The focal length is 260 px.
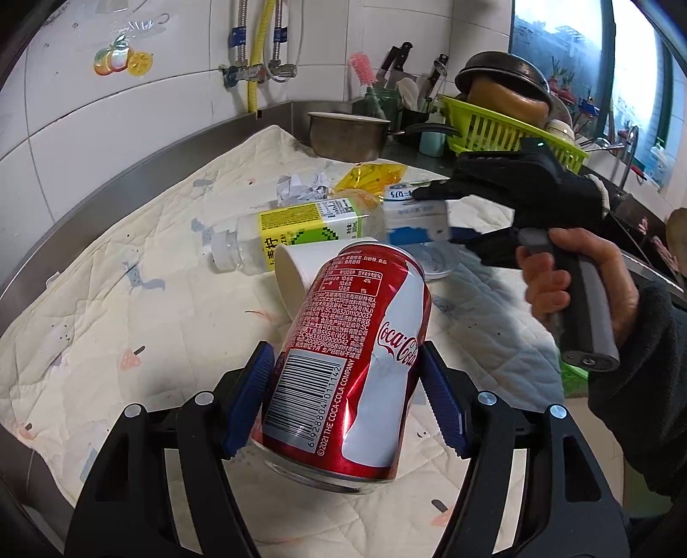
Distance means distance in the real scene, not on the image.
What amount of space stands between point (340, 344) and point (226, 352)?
0.14 meters

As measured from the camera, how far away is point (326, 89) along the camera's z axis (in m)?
0.57

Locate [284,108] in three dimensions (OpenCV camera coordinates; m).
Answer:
(-0.157, -0.436, 0.570)

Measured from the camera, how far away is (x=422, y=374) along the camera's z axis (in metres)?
0.11

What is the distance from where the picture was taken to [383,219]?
242mm

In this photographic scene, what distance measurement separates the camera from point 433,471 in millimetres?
137

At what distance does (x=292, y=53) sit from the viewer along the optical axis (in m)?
0.49

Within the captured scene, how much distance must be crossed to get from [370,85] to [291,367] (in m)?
0.72

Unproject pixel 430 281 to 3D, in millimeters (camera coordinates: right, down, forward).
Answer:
(90, 4, 272)

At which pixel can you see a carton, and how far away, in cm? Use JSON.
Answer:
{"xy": [414, 215], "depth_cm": 23.8}

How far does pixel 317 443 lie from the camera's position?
7.7 centimetres

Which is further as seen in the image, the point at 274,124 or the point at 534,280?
the point at 274,124

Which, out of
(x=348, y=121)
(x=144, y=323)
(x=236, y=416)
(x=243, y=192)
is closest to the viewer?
(x=236, y=416)

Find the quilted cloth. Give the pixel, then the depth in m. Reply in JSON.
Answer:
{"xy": [129, 309], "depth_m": 0.212}

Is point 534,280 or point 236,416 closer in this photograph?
point 236,416

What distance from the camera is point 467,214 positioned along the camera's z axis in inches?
15.26

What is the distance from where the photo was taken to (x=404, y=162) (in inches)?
22.71

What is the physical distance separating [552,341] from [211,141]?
0.56 m

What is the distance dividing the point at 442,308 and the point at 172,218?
1.182ft
